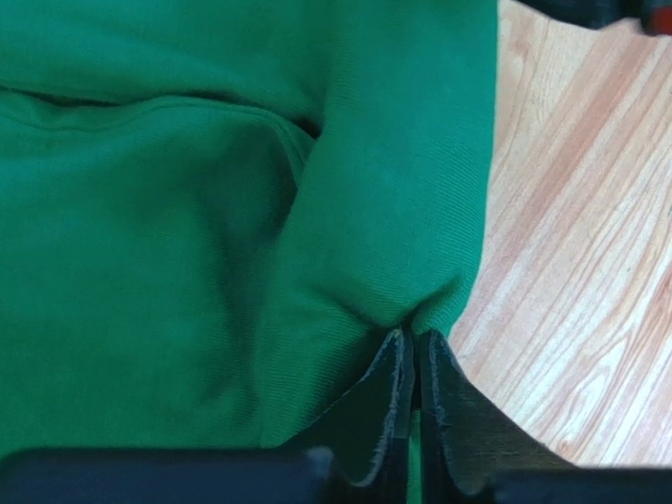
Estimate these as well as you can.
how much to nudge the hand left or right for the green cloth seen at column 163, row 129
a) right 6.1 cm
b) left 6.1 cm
b
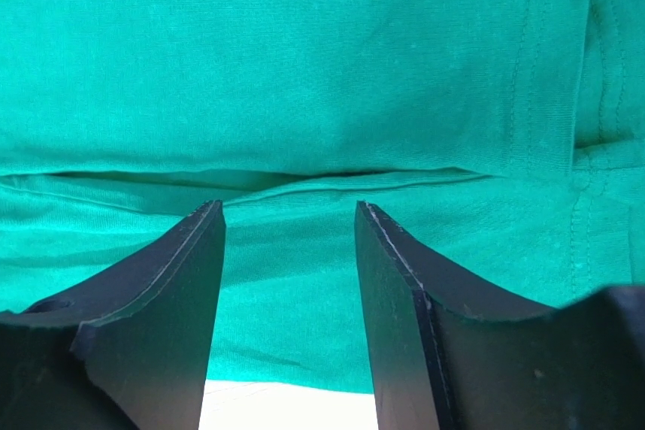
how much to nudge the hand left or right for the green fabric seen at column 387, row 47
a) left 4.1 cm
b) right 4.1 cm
b
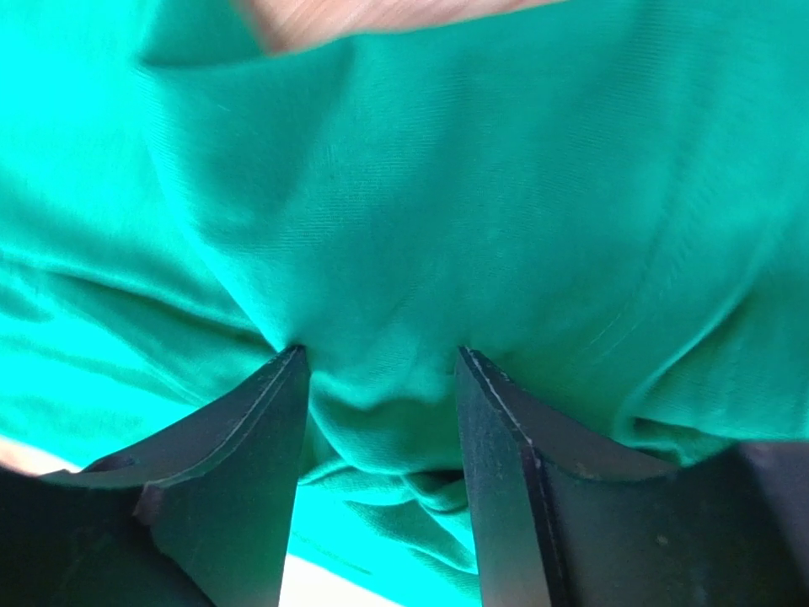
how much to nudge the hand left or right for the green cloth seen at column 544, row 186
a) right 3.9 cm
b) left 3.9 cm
a
